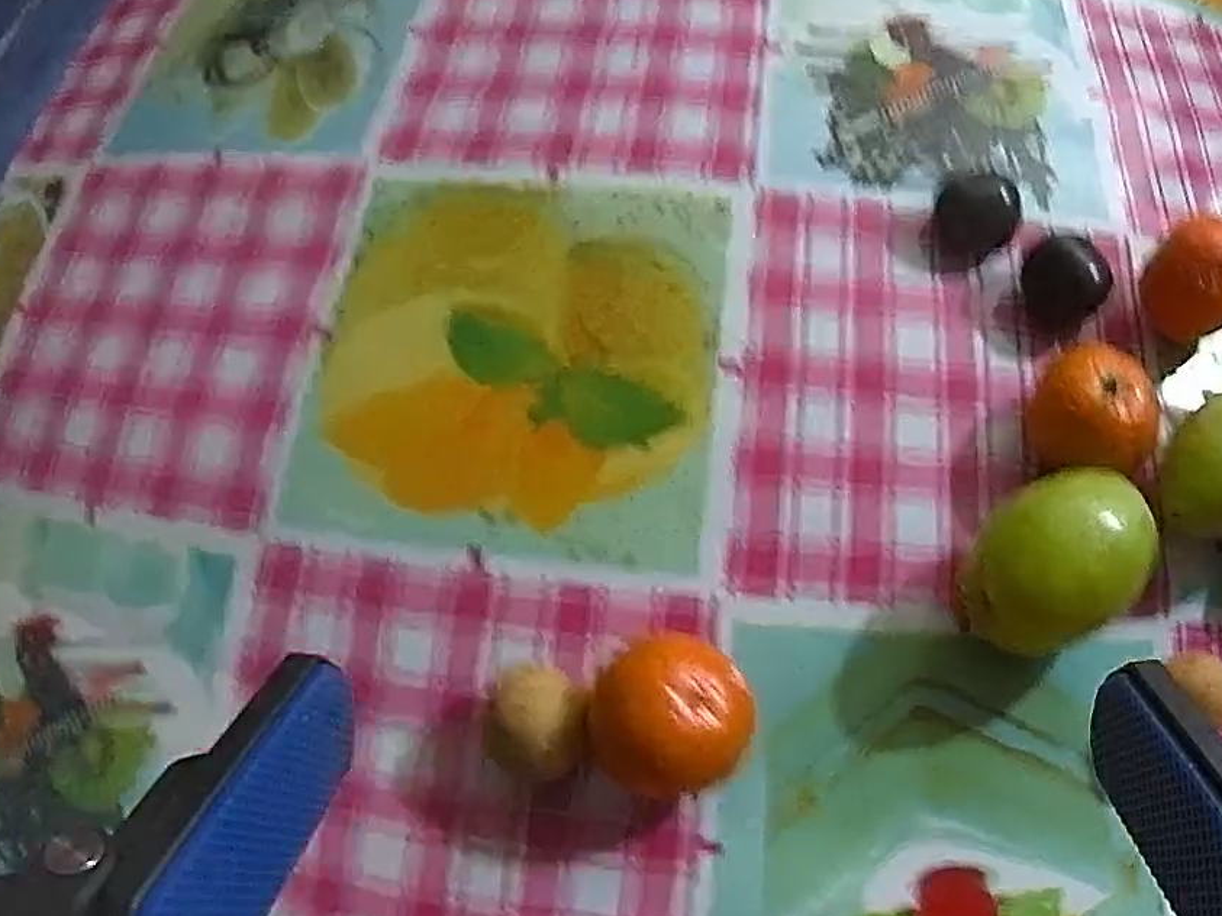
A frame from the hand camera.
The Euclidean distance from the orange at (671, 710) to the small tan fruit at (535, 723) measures 3.0 cm.
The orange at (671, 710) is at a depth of 16.3 cm.
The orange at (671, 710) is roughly 3.2 cm across.
